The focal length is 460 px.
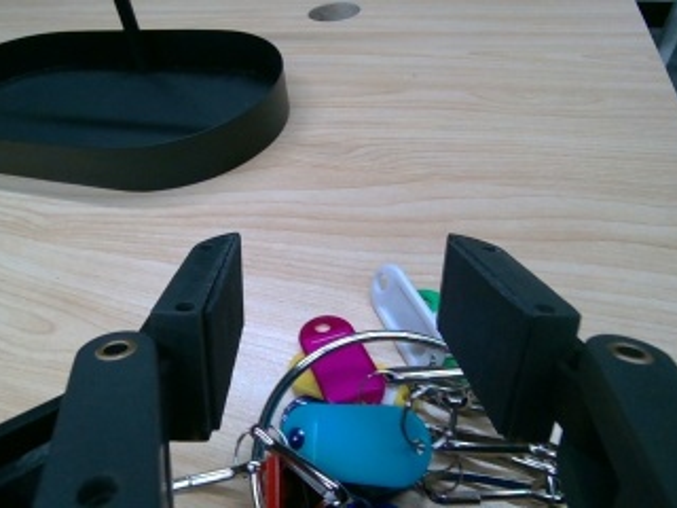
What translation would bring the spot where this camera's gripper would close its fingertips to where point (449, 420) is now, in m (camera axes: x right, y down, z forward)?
(0.036, 0.048, 0.041)

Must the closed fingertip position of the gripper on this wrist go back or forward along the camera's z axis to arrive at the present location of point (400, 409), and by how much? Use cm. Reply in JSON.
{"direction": "forward", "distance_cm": 2.0}

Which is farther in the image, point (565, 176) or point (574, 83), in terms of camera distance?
point (574, 83)

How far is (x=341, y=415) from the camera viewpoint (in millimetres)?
139

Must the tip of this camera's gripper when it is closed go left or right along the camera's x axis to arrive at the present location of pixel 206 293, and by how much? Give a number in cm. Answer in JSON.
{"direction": "left", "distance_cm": 2.3}

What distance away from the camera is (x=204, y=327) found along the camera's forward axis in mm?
74

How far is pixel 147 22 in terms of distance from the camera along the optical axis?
467mm

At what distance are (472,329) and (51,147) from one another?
0.844 feet

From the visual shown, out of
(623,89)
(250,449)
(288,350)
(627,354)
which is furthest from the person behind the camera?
(623,89)

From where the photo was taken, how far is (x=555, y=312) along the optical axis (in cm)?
7.6

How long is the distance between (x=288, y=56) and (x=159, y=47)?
0.105 metres

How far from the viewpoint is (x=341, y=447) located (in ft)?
0.440

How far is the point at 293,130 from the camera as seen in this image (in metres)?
0.294

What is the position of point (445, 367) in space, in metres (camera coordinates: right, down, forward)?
(0.035, 0.037, 0.153)

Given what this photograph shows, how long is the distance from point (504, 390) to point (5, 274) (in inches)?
9.53

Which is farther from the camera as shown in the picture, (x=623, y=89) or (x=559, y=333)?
(x=623, y=89)

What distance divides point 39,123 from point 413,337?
33.2cm

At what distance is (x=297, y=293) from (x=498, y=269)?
12.1 centimetres

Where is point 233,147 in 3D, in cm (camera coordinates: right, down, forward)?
(-6.0, -6.1, 26.0)

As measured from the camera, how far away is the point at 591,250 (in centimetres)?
20.7

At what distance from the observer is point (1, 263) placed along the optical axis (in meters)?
0.225

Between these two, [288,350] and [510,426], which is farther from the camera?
[288,350]

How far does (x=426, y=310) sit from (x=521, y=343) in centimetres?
9.0

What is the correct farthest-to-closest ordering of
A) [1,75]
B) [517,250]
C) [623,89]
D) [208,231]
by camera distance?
[1,75]
[623,89]
[208,231]
[517,250]

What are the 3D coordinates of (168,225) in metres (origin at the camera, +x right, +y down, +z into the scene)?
(-0.090, -0.015, 0.238)

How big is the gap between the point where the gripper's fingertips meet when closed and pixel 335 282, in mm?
91

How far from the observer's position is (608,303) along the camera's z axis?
0.614 ft
